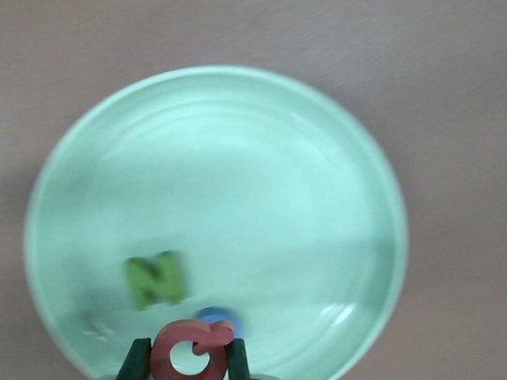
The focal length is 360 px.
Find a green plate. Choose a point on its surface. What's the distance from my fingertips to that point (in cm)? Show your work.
Where the fingertips would meet: at (188, 358), depth: about 16.4 cm
Green plate: at (246, 194), depth: about 20.3 cm
Ahead = object depth - fingertip depth = 20.3 - 16.4 = 3.9 cm
Right of the fingertips: about 3.0 cm
Down from the fingertips: about -7.8 cm
Straight-line distance = sqrt(ahead^2 + right^2 + down^2) = sqrt(3.9^2 + 3.0^2 + (-7.8)^2) = 9.2 cm
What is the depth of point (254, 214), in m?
0.207
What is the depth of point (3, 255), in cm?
21.9
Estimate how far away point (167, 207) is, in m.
0.206
